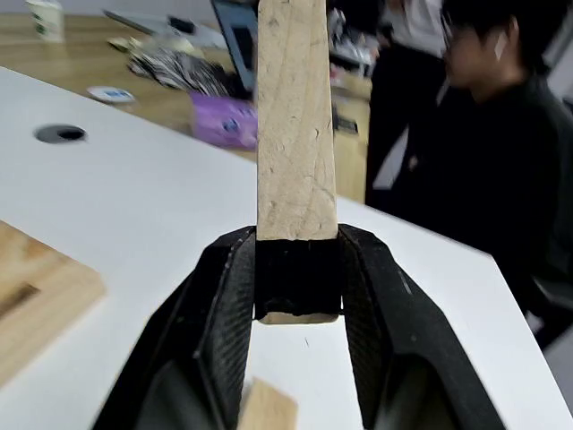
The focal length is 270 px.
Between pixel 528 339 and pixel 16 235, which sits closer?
pixel 16 235

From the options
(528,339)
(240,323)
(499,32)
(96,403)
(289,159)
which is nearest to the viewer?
(240,323)

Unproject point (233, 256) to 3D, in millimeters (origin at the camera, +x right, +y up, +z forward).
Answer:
(-15, -9, 70)

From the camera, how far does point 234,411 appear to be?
0.07 meters

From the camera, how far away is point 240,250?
0.244 feet

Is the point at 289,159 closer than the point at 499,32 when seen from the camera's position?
Yes

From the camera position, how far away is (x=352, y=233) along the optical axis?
8.6 centimetres

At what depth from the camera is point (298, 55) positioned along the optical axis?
0.11 m

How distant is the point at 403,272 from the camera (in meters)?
0.07

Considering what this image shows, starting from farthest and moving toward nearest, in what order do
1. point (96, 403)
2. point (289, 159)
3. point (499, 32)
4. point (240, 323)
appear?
point (499, 32)
point (96, 403)
point (289, 159)
point (240, 323)

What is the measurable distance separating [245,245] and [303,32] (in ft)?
0.32

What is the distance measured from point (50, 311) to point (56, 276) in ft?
0.09

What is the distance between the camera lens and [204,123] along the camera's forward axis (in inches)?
19.76

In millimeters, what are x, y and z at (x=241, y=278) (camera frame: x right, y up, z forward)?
(-14, -15, 74)

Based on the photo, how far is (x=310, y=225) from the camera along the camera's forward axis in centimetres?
9.4

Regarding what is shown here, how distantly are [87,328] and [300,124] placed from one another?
0.738 ft

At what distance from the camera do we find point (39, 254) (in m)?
0.22

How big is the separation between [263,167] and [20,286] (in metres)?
0.22

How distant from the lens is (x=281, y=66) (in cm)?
11.3

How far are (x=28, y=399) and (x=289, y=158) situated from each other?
0.727 ft

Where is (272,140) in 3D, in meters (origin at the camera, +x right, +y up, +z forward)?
(-0.008, 0.032, 0.105)

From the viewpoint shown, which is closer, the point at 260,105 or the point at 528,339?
the point at 260,105

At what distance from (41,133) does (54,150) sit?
0.05 m
